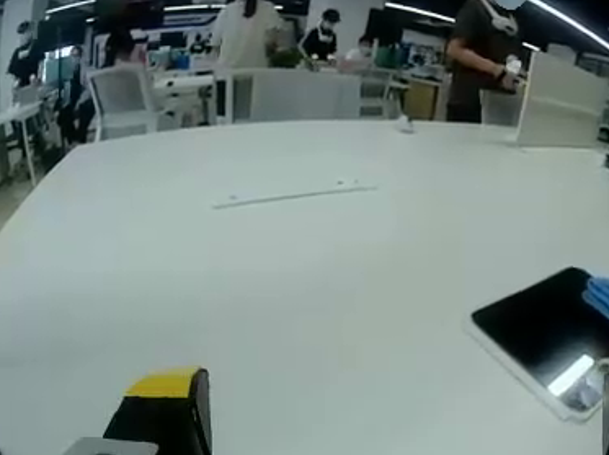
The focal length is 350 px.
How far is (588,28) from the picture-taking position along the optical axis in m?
2.96

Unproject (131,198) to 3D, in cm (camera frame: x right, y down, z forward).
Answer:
(-37.9, -6.3, 67.7)

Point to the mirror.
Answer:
(541, 326)

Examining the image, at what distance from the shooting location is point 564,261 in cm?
43.4

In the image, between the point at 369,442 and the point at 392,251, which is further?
the point at 392,251

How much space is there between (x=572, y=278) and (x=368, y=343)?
1.106 feet

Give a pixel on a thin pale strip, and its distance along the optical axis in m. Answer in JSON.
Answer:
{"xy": [293, 196], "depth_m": 0.669}

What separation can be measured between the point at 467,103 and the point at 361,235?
1418mm

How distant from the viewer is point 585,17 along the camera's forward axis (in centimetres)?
293.1

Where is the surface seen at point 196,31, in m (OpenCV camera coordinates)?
(-1.553, -2.449, 3.812)

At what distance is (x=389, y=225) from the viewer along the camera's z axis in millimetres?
553

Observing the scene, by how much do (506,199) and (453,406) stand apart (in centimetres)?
60.9

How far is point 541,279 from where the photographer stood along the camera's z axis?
396mm

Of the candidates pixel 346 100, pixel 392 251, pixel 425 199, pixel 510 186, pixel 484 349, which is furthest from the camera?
pixel 346 100

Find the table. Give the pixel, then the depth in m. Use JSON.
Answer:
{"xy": [276, 291], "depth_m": 0.397}

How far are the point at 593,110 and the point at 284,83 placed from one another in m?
1.44

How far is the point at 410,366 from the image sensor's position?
285 millimetres

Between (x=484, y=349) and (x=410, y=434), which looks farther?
(x=484, y=349)

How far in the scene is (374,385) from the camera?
10.56 inches

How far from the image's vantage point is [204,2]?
398.3cm
